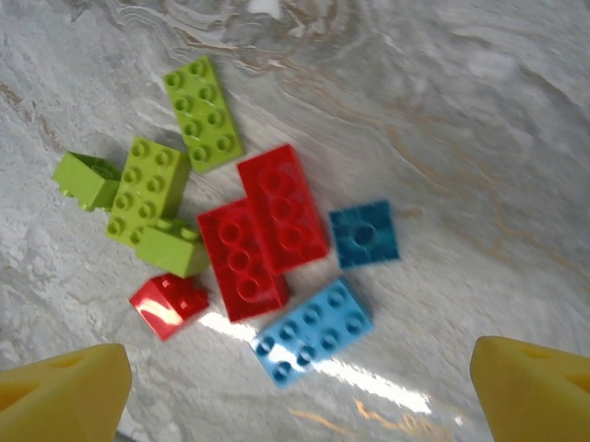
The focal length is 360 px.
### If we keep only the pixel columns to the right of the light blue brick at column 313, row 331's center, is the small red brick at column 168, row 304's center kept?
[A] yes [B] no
[B]

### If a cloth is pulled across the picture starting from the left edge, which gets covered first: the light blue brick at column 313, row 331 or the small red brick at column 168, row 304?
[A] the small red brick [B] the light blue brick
[A]

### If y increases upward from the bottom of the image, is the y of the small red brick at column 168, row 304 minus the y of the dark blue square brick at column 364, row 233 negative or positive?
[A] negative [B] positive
[A]

